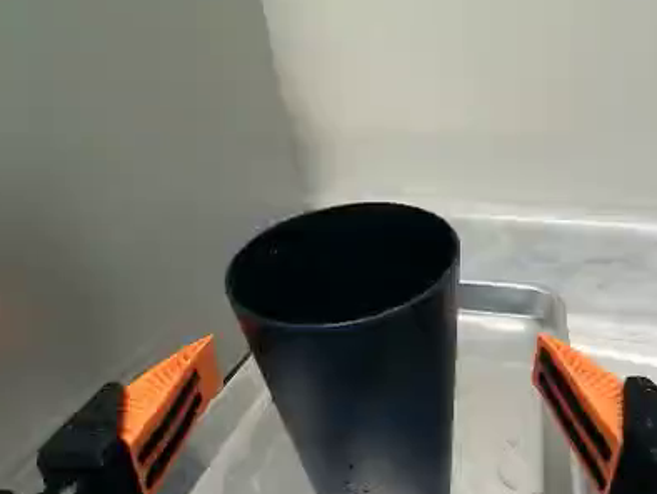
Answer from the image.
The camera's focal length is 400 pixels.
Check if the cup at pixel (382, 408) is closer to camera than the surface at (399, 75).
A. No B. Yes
B
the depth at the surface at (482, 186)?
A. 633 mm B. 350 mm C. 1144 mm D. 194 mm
B
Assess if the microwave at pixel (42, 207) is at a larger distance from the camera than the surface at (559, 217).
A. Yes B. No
B
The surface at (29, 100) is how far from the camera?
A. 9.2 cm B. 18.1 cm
B
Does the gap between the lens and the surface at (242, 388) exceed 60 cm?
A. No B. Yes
A
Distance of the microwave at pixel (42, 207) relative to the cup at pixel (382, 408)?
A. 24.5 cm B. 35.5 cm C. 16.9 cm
C
